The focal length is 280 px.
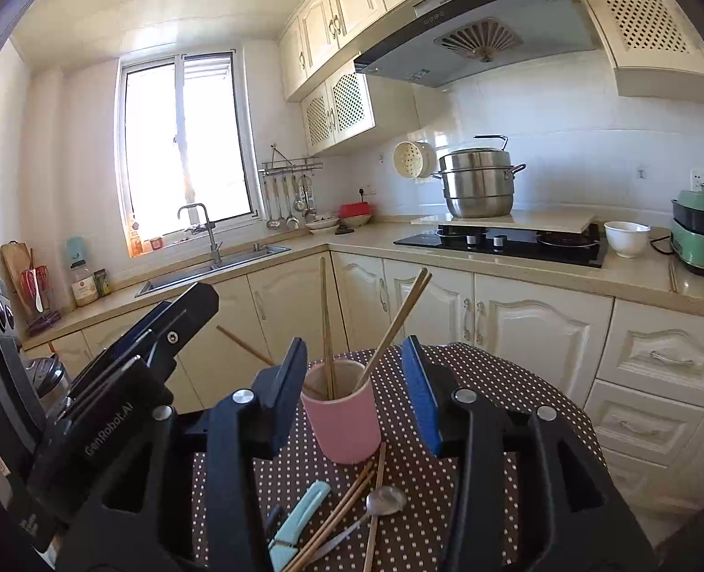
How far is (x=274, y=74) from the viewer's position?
149.7 centimetres

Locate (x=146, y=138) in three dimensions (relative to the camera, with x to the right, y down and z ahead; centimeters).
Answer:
(-132.0, -92.0, 123.2)

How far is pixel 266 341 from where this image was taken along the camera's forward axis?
4.136ft

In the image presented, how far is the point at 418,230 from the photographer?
4.212 feet

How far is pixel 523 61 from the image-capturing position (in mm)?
702

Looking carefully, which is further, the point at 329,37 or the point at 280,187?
the point at 280,187

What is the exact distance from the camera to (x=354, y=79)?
1.15m

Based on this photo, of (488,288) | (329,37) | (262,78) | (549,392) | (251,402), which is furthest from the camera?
(262,78)

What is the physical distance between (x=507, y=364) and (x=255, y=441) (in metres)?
0.45

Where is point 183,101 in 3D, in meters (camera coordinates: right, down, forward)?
(-1.118, -1.195, 1.288)

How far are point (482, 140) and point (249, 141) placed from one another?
1419mm

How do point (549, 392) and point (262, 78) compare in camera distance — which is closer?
point (549, 392)

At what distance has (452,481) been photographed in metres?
0.23

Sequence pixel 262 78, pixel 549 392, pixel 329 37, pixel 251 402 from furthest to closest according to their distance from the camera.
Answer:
pixel 262 78 → pixel 329 37 → pixel 549 392 → pixel 251 402

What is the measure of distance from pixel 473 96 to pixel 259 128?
1319mm

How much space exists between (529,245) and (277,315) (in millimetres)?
1073

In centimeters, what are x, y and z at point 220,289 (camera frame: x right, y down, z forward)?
(-56.5, 2.1, 110.8)

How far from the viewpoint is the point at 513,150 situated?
94.3 cm

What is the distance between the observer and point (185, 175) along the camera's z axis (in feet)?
4.69

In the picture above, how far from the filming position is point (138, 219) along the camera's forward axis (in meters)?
1.32

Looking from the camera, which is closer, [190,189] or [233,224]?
[190,189]

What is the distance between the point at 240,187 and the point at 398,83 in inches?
47.05

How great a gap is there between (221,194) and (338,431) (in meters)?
1.76
